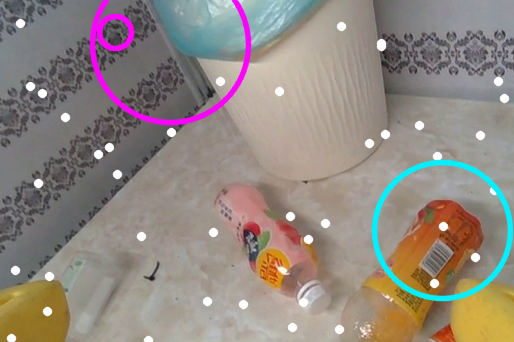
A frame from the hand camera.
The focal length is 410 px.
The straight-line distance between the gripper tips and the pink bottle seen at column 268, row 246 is 0.362m.
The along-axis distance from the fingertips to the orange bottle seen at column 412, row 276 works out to 0.211m.
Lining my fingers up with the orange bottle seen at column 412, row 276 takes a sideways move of 0.142m to the right.
